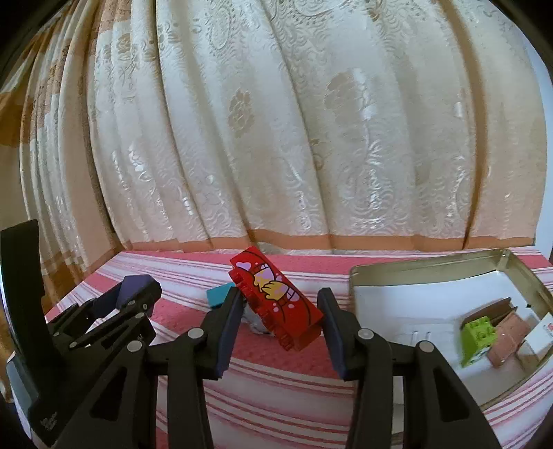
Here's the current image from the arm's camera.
Input: camera-to-tin at (415, 269) minus camera-to-red printed toy brick at (277, 297)? Report lengths in cm.
Output: 13.2
Input: camera-to-pixel (234, 137) minus camera-to-pixel (378, 131)? Report lengths in cm.
Output: 10.2
Input: camera-to-pixel (181, 211) minus camera-to-pixel (310, 296)? Report lengths in cm.
Output: 12.7
Input: Camera distance of pixel (346, 129)? Report lengths in cm.
Output: 27.3
Input: Which one is farther, camera-wise: pixel (235, 301) or pixel (141, 119)?
Output: pixel (141, 119)
Input: Let me check the distance from the red printed toy brick at (277, 297) to the tin at (415, 269). Report lengths in cm.
Output: 22.4
Input: Roughly how far is pixel (141, 119) from pixel (310, 296) in the actual scene? Report lengths in cm.
Output: 45.5
